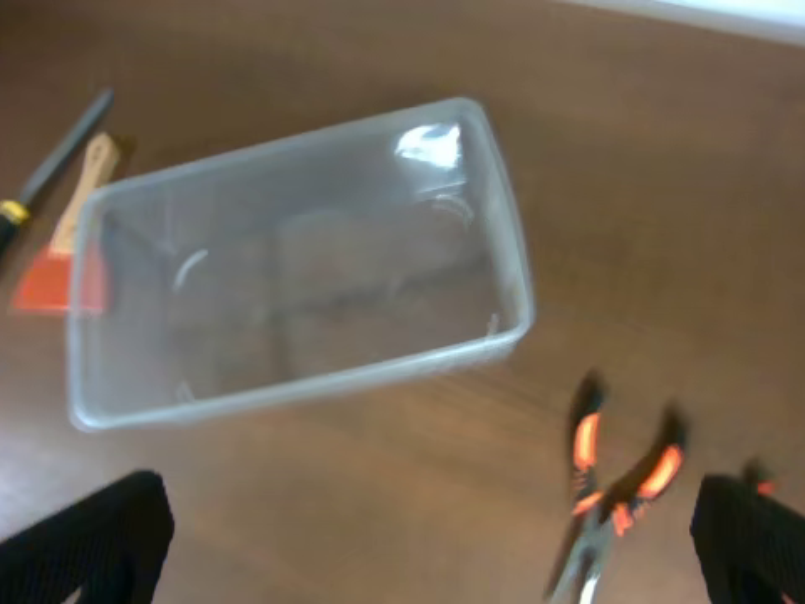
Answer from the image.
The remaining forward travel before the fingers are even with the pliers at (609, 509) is 0.223 m.
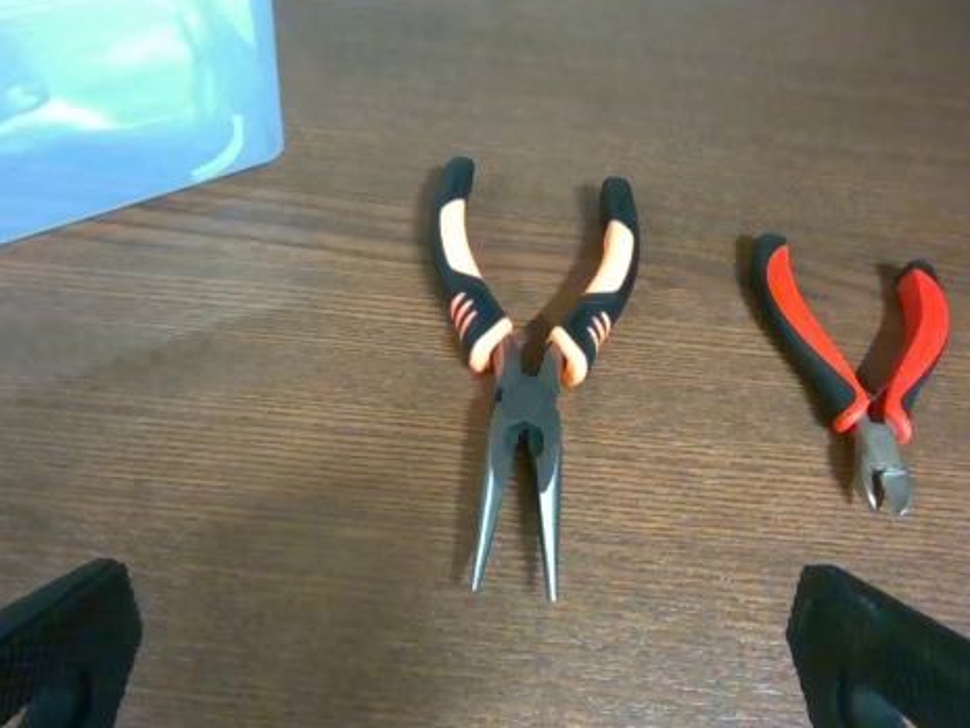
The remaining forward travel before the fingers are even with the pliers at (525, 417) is 0.108 m.
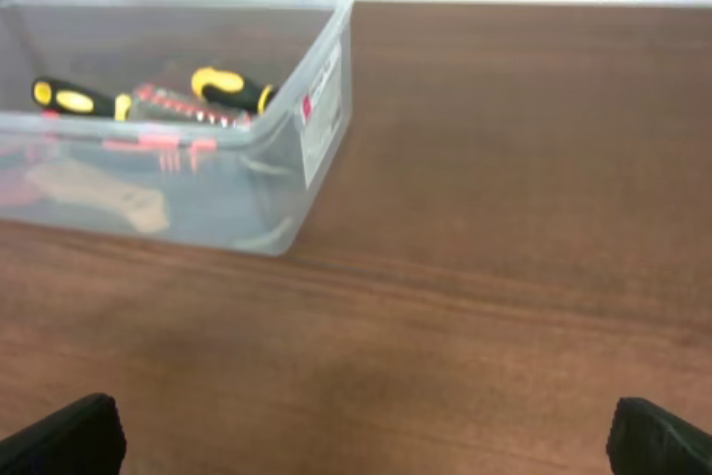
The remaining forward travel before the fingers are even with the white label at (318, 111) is 0.238 m.
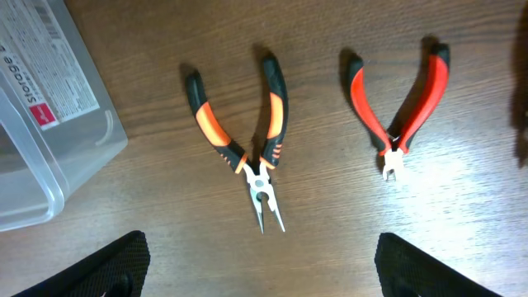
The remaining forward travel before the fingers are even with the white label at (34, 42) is 0.112 m.
